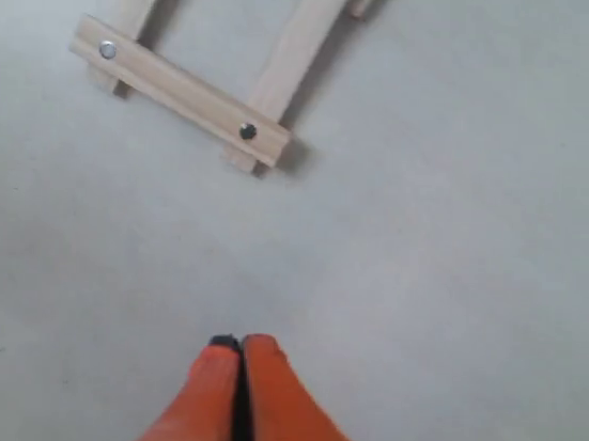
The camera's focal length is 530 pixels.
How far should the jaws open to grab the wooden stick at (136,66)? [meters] 0.018 meters
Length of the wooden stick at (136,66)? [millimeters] 114 millimeters
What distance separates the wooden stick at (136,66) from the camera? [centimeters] 25.4 centimeters
